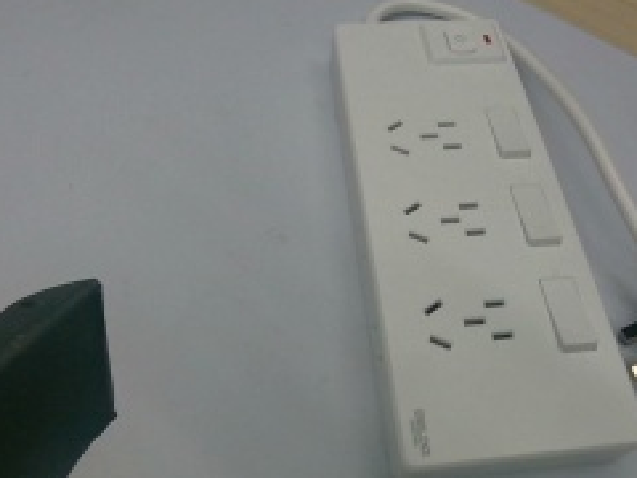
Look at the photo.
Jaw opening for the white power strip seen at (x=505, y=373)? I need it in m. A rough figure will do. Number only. 0.09
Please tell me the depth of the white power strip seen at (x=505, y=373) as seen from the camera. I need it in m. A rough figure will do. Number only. 0.20
